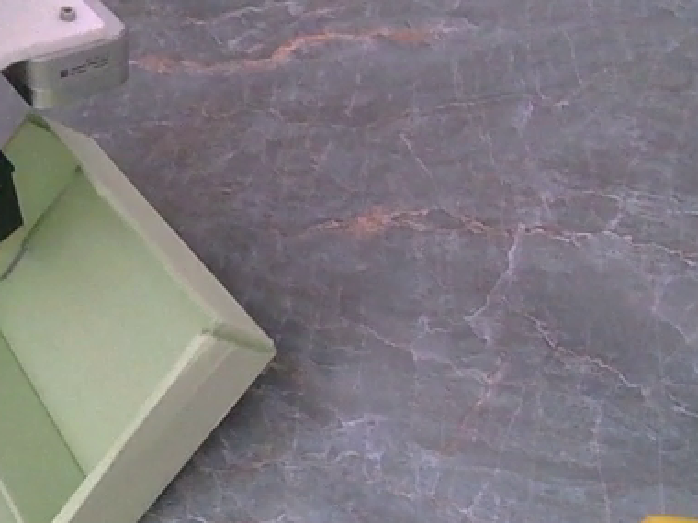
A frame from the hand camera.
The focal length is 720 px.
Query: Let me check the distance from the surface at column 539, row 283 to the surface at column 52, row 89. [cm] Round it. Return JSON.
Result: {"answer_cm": 19}
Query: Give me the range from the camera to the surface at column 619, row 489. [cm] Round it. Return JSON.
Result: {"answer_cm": 24}
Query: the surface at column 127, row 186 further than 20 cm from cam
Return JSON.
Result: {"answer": true}
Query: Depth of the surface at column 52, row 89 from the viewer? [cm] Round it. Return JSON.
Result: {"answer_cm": 26}
